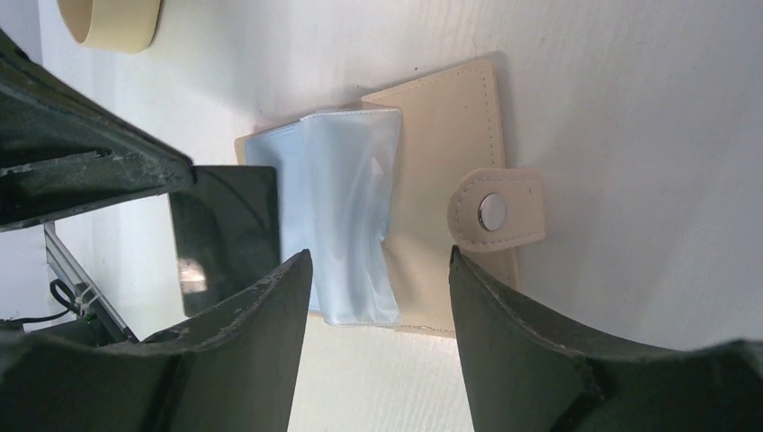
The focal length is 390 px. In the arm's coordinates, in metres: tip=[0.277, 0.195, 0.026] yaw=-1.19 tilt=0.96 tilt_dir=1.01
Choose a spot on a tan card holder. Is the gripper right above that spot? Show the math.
Tan card holder: at (435, 175)
Where the gripper would land: (413, 249)
Error right in the picture: about 0.010 m
Error up in the picture: about 0.031 m
Picture right, in the arm's axes = (cos(yaw), sin(yaw)) = (cos(-1.19), sin(-1.19)) = (0.372, -0.928)
Picture up, in the arm's axes = (-sin(yaw), cos(yaw)) = (0.928, 0.372)
Move = error right * picture right + error up * picture up = 0.010 * (0.372, -0.928) + 0.031 * (0.928, 0.372) = (0.032, 0.002) m
New position = tip + move = (0.277, 0.195) + (0.032, 0.002) = (0.309, 0.197) m
Distance to move = sqrt(0.032^2 + 0.002^2) = 0.032 m
Lined up (within 0.02 m)? 0.032 >= 0.02, so no
